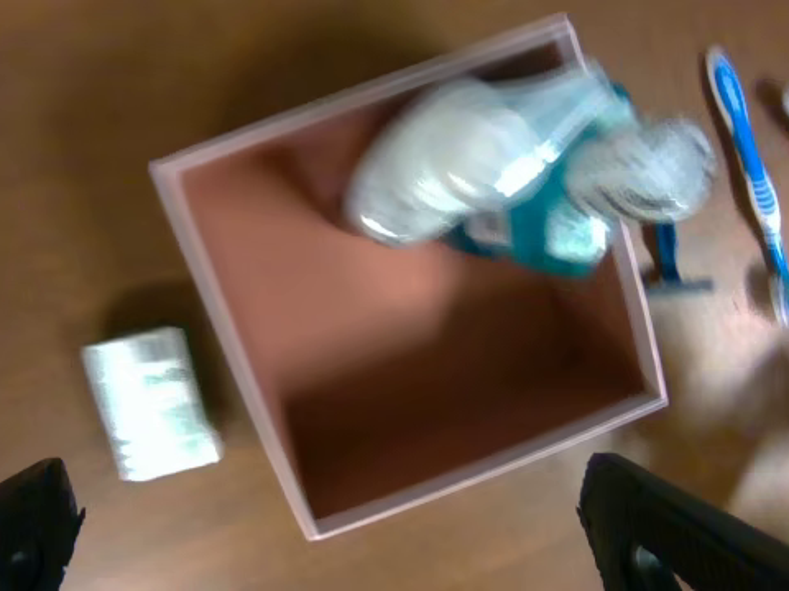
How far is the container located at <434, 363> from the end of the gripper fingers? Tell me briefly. It measures 257 mm.
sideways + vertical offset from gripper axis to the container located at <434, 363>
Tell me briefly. Move 64 mm right and 118 mm down.
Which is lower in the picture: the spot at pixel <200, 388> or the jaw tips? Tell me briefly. In the picture, the jaw tips appear lower than the spot at pixel <200, 388>.
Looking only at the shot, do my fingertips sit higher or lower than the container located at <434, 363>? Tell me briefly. The fingertips are lower in the shot.
